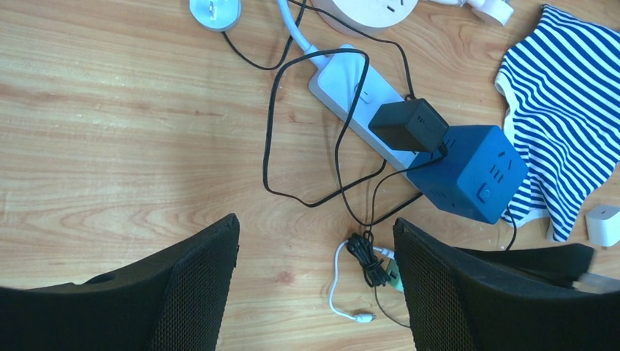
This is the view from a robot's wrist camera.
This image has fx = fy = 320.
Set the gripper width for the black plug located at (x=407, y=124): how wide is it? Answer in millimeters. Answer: Around 53 millimeters across.
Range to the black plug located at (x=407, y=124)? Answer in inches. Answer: Around 9 inches.
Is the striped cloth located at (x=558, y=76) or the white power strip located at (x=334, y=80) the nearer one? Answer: It's the white power strip.
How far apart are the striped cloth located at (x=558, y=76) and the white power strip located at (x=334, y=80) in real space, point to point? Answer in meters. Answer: My estimate is 0.30 meters.
